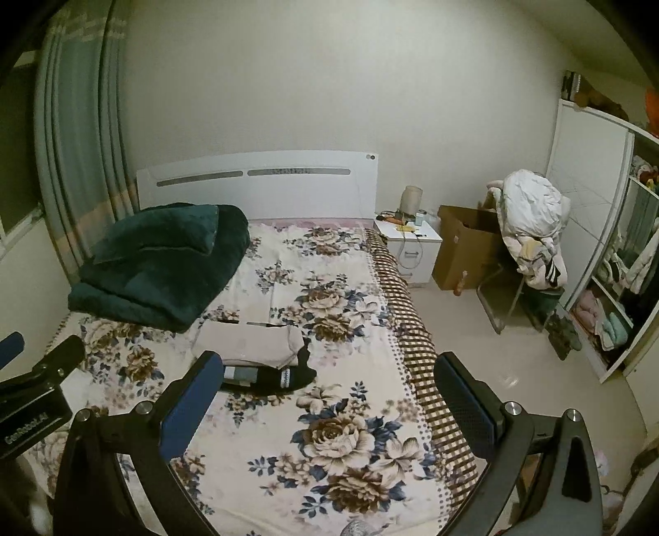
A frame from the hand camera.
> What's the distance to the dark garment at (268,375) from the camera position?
696mm
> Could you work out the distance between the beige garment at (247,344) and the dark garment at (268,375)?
114mm
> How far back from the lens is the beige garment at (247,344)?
731mm
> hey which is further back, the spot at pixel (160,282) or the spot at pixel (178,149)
the spot at pixel (178,149)
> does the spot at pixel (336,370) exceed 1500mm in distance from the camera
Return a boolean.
false
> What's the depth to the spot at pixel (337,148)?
1551mm
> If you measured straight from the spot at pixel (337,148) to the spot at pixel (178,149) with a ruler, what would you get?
1153mm
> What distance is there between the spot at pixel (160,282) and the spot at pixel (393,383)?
964mm
